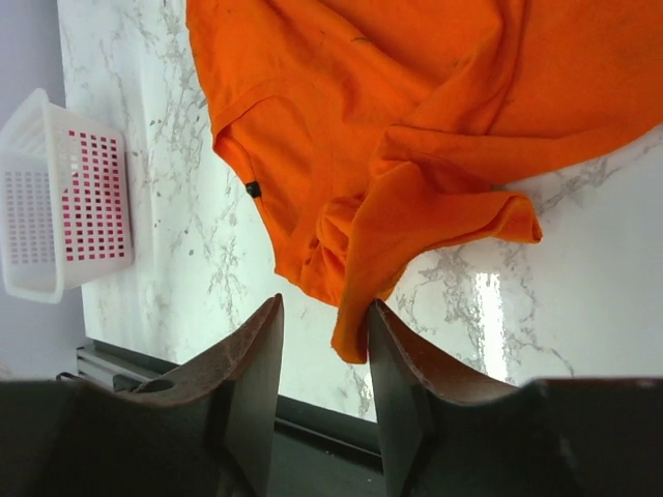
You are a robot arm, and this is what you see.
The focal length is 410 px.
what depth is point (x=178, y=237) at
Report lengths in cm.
48.5 centimetres.
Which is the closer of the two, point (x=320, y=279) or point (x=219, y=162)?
Point (x=320, y=279).
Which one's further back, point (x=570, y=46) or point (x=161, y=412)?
Point (x=570, y=46).
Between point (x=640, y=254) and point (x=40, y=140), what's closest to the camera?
Point (x=640, y=254).
